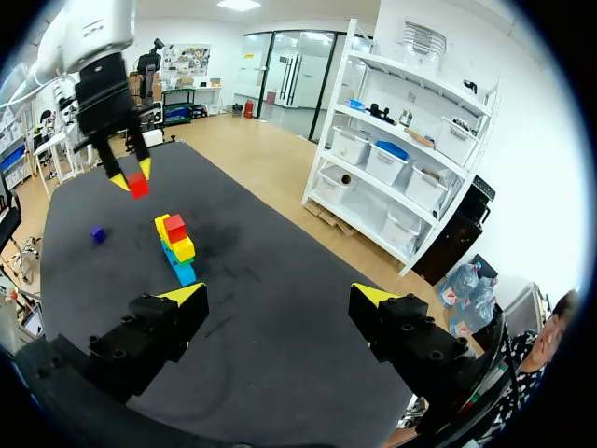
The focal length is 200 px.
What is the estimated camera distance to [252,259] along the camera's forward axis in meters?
0.40

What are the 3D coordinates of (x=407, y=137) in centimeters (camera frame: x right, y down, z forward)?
(80.0, -52.6, 104.5)

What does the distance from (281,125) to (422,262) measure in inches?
137.48

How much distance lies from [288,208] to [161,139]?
1.90 meters

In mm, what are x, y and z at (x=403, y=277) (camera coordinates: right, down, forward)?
(941, 483, 1324)

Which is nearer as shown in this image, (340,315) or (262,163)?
(340,315)

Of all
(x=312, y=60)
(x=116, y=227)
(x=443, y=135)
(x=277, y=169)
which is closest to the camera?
(x=116, y=227)

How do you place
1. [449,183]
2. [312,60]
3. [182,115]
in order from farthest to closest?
[182,115] → [312,60] → [449,183]

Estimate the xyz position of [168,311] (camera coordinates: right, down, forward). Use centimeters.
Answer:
(-4.8, 3.9, 6.4)

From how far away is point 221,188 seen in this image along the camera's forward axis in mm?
569

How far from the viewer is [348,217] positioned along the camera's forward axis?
156.4 centimetres

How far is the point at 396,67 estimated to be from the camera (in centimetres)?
88.9

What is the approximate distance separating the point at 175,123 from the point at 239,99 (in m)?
1.66

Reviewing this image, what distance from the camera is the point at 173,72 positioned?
2.65 m

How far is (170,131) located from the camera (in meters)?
2.84

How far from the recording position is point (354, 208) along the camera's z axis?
165.9cm

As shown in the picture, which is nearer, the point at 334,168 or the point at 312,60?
the point at 334,168

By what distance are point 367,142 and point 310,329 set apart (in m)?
1.32

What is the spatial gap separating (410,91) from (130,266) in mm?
1970

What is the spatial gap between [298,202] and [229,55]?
385.6cm

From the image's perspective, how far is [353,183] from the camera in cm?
157.6

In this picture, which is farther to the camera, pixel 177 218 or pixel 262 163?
pixel 262 163

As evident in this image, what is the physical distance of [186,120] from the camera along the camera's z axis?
3.30 metres
